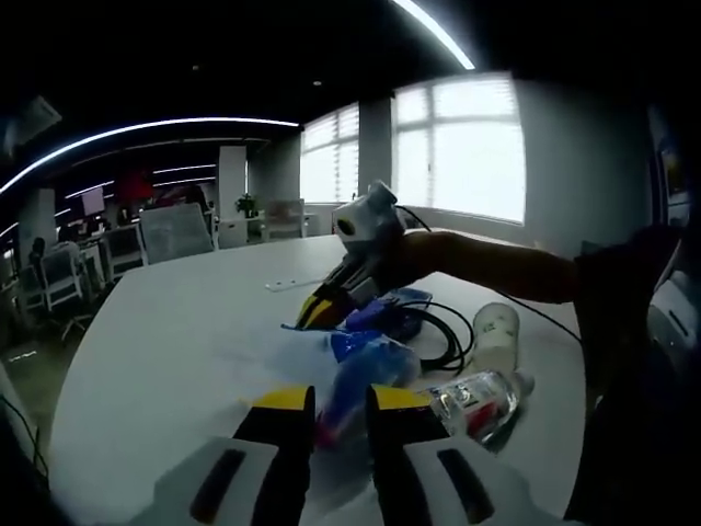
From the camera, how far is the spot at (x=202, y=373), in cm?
About 22.7 centimeters
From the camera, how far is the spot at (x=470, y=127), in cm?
About 192.9 centimeters
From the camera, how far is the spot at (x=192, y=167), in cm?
About 456.3 centimeters
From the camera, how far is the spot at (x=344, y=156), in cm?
About 357.0 centimeters
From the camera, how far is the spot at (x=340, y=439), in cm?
About 10.9 centimeters
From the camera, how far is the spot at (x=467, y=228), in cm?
About 228.2 centimeters
